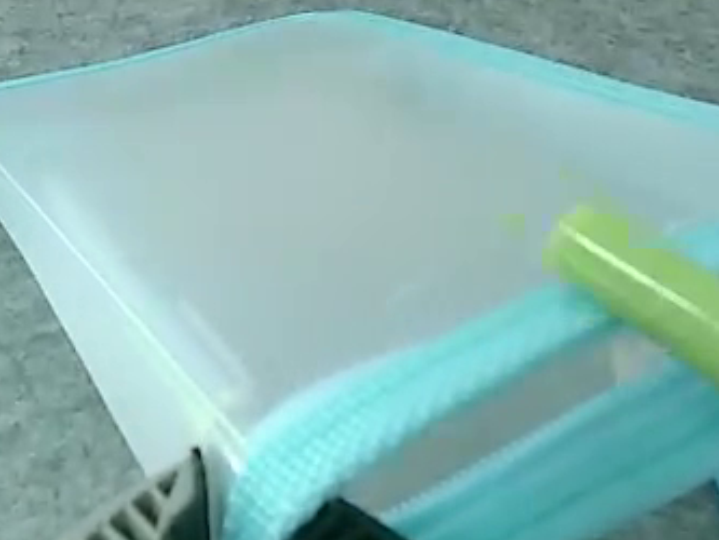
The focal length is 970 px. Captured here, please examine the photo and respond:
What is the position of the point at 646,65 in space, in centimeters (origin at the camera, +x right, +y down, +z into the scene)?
(8.5, -6.0, 29.7)

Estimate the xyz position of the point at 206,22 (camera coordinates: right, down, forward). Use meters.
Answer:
(-0.048, -0.077, 0.306)

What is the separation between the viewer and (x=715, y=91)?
290mm

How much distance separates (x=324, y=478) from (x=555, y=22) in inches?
9.12

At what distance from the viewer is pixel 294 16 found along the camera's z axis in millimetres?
306

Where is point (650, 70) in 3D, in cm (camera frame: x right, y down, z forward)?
(8.6, -5.9, 29.6)

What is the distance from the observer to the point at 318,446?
0.112 m

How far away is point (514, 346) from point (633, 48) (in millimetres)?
203

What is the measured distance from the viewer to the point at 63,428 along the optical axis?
0.213 m

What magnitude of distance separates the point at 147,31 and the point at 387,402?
218 millimetres

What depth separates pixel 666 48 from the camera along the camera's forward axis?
302 mm

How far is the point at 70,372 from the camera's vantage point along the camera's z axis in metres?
0.222

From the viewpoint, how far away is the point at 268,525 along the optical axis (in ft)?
0.360

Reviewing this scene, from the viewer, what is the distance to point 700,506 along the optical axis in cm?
20.9

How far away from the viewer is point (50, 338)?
228 millimetres
